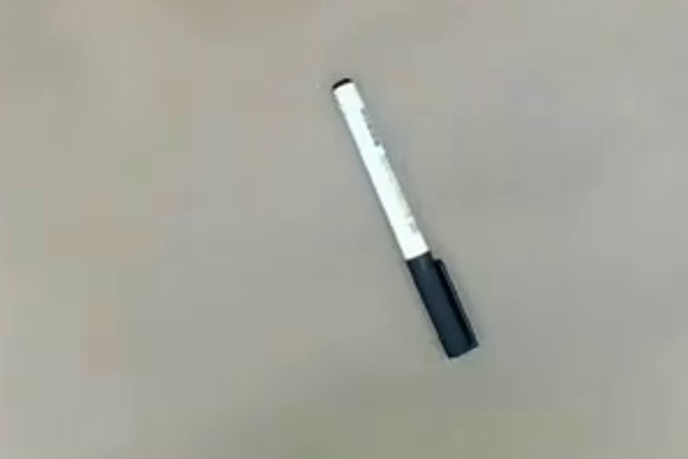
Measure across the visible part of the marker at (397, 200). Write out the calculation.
Real size: about 13.6 cm
Opposite edges: (345, 81), (463, 351)
Size in the image = sqrt((463 - 345)^2 + (351 - 81)^2) = 295 px
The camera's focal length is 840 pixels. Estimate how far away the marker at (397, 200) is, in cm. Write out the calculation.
Distance from the camera = focal length * real size / size in the image = 840 * 13.6 / 295 = 38.7 cm
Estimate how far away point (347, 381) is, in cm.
39.7
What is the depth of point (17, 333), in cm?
41.0
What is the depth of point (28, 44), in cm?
38.9
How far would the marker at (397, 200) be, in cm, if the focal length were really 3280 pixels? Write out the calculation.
Distance from the camera = focal length * real size / size in the image = 3280 * 13.6 / 295 = 151.2 cm
